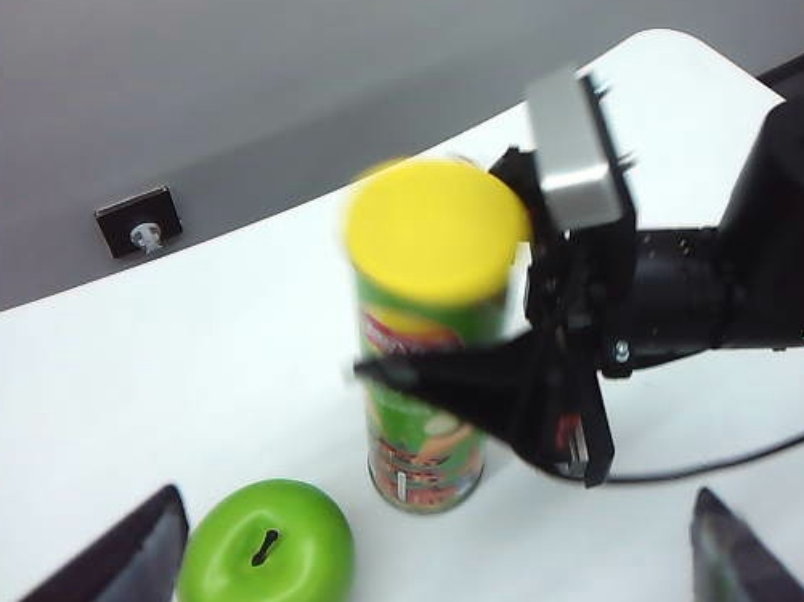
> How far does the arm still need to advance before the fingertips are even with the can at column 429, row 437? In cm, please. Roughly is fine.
about 18 cm
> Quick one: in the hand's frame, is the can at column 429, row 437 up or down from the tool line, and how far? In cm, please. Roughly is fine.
down by 17 cm
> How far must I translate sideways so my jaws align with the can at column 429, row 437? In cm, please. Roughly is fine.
left by 3 cm
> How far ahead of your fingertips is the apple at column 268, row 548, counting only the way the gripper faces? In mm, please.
about 157 mm
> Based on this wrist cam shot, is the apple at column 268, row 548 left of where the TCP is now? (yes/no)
yes
